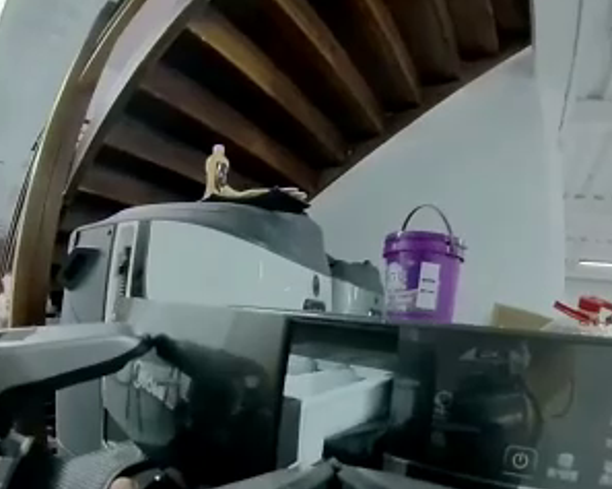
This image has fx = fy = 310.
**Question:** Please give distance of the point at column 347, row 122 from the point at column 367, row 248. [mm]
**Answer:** My estimate is 738 millimetres.

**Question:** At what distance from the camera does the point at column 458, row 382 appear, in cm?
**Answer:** The depth is 15.6 centimetres.

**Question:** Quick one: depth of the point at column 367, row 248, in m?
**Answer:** The depth is 1.814 metres.

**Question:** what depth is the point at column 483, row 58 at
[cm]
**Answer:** About 162.7 centimetres.

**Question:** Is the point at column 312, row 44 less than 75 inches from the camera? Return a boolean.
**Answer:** True

